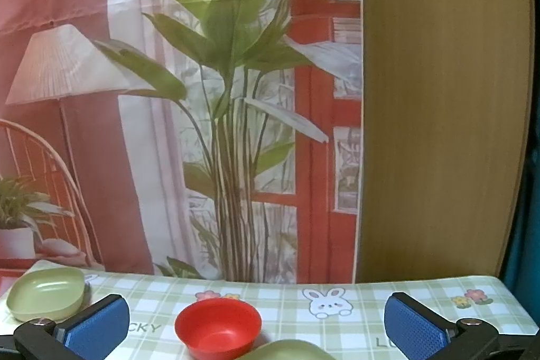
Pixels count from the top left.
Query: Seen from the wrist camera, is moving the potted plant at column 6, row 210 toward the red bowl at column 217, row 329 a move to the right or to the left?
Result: right
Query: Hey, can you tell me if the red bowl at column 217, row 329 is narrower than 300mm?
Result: Yep.
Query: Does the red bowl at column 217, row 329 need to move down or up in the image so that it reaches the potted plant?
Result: up
